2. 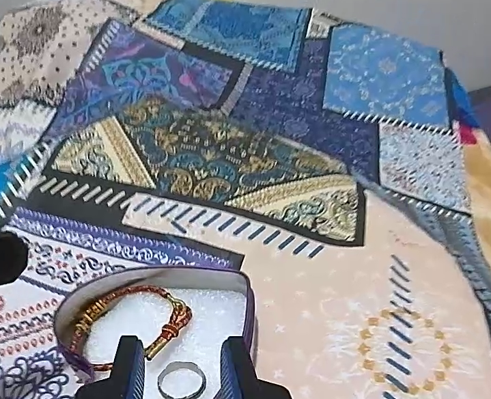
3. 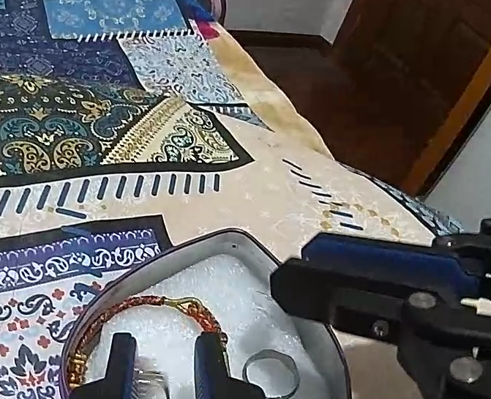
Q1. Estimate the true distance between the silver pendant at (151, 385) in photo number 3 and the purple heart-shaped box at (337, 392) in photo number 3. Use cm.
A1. About 6.6 cm.

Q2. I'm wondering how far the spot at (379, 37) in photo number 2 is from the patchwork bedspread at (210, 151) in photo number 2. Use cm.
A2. About 47.2 cm.

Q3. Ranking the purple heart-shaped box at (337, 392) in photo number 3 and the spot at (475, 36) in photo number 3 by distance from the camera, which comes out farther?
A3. The spot at (475, 36) in photo number 3.

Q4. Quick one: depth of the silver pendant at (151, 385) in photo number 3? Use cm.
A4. About 14.3 cm.

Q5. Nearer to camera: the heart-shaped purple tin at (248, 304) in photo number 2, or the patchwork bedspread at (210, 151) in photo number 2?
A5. The heart-shaped purple tin.

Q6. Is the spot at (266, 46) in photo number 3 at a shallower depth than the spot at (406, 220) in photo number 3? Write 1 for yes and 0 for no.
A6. 0

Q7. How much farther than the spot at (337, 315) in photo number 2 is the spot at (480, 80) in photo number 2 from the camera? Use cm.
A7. About 109.4 cm.

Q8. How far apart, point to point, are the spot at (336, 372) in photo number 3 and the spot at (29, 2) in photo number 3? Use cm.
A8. About 56.7 cm.

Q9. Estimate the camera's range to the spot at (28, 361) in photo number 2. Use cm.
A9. About 19.9 cm.

